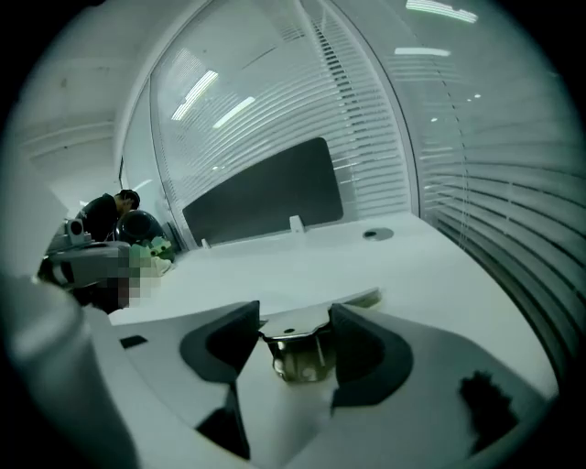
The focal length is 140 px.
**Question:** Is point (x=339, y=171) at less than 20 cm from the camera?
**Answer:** no

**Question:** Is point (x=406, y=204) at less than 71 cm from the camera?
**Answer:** yes

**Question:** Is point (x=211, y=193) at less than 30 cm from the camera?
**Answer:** no

